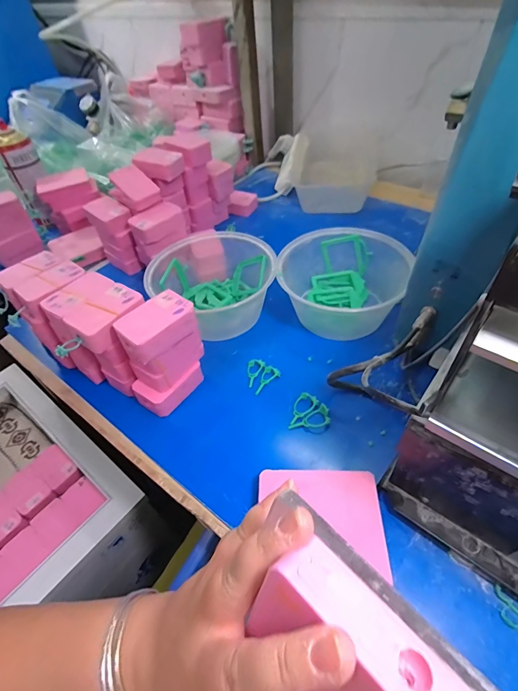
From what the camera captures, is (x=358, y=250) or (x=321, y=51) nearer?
(x=358, y=250)

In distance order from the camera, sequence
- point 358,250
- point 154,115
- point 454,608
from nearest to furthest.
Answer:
point 454,608, point 358,250, point 154,115

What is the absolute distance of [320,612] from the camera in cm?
12.1

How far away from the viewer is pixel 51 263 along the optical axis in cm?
43.8

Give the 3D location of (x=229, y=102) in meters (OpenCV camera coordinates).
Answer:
(-0.064, -0.530, 0.794)

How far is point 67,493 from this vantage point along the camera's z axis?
0.540 m

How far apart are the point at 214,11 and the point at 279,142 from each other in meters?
0.315

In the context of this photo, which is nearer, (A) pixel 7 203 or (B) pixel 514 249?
(B) pixel 514 249

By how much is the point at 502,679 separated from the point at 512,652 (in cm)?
1.9

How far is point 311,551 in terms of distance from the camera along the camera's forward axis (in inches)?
5.42

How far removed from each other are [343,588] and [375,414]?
11.06 inches

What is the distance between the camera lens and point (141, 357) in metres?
0.344

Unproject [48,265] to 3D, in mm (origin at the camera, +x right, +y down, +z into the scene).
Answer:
(-252, -96, 436)

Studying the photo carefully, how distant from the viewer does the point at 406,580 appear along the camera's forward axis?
28.8cm

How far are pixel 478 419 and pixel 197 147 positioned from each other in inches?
21.34

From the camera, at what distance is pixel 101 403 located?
1.465 feet

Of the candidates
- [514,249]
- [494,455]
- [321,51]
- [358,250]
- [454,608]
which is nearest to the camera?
[514,249]

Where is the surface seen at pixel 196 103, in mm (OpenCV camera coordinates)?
(-142, -552, 830)

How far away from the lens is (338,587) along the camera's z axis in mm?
128

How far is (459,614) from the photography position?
0.889 ft

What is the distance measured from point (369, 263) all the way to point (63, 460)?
547mm

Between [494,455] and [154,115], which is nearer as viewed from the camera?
[494,455]

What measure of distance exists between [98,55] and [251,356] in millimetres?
1088
